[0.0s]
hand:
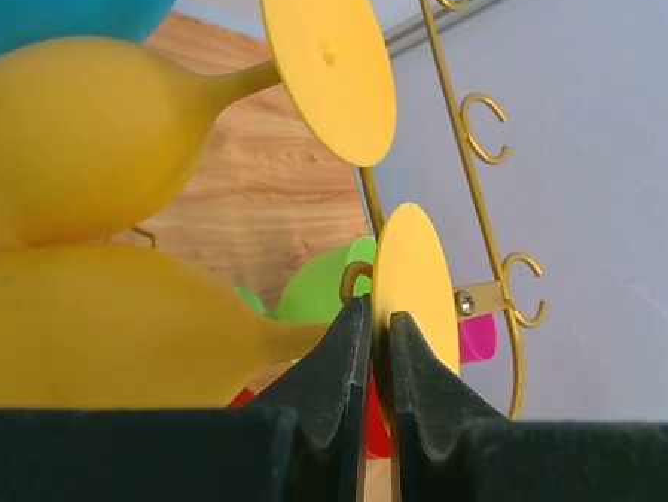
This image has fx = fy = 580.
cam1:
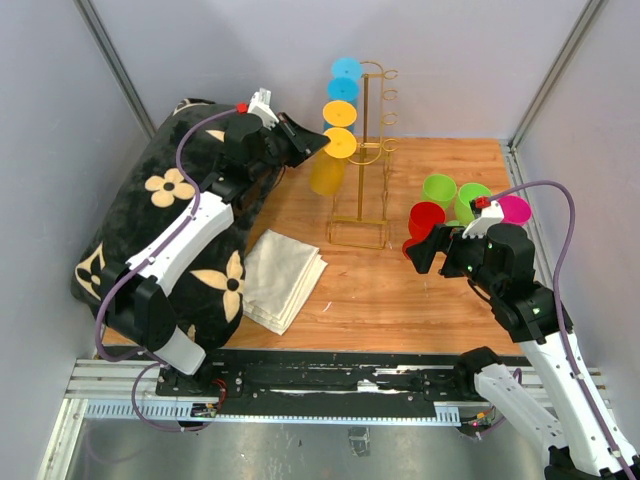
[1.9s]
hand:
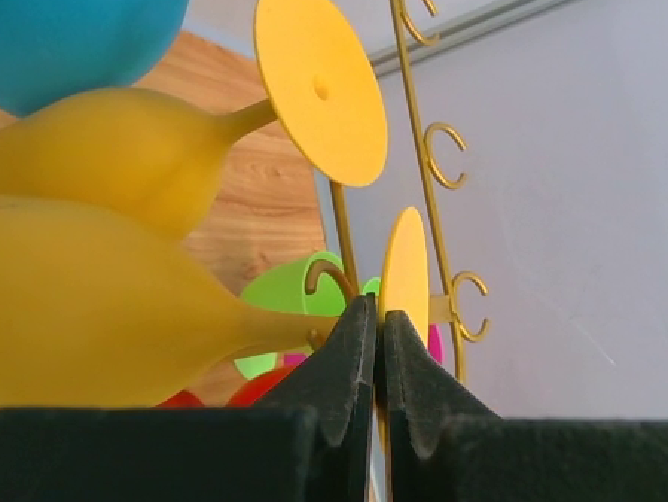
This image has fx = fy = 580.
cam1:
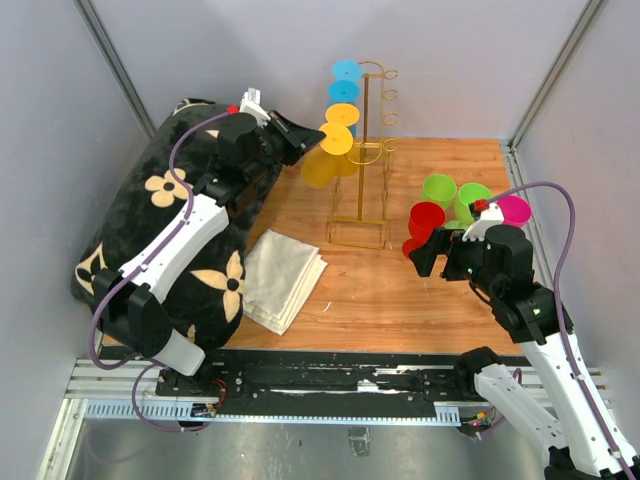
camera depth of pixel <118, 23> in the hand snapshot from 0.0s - 22.9 cm.
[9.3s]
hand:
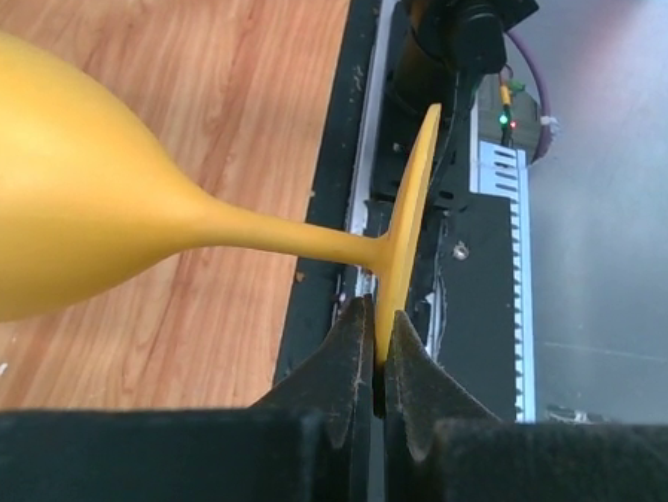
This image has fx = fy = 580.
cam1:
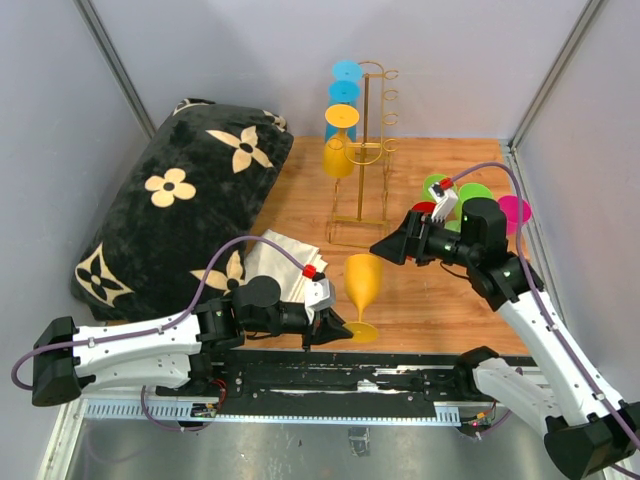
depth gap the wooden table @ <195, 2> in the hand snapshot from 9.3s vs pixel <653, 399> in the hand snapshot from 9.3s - 8.8 cm.
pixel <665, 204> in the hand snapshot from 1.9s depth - 65.6 cm.
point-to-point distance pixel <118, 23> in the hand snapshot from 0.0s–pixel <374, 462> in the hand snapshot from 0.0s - 56.5 cm.
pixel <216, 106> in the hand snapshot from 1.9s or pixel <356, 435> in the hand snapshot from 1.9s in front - Pixel <356, 435> in the hand snapshot from 1.9s.
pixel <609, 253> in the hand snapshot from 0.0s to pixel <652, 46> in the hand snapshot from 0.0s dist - 24.7 cm.
